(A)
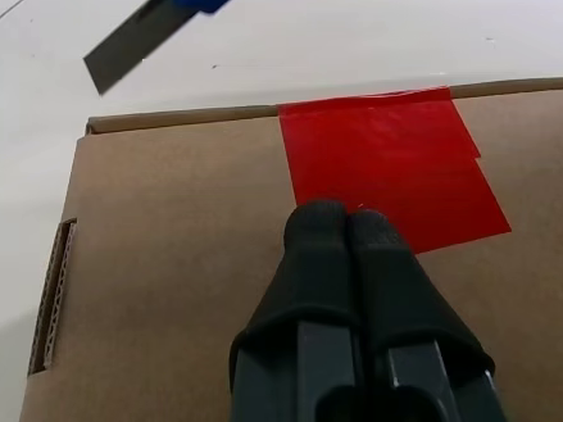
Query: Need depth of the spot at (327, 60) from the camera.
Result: 237 mm
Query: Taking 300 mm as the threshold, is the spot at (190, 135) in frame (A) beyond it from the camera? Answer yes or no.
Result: no
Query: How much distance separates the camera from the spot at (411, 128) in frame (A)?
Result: 132 mm
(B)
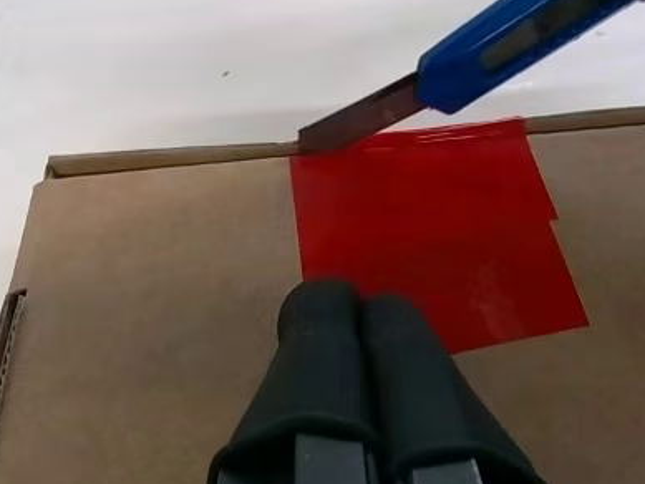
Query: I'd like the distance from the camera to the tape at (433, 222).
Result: 127 mm
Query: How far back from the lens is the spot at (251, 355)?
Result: 109 mm
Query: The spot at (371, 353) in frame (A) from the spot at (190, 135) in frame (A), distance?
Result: 90 mm
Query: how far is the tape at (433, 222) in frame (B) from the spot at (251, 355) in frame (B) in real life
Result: 44 mm
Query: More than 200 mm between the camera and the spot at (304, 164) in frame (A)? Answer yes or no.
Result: no
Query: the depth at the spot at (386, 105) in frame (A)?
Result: 138 mm
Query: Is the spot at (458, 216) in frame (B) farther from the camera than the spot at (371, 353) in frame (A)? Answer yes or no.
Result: yes
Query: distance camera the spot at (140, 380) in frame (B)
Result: 106 mm
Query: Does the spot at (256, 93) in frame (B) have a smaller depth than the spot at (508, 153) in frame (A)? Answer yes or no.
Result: no
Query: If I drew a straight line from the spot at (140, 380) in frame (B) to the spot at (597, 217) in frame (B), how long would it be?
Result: 88 mm
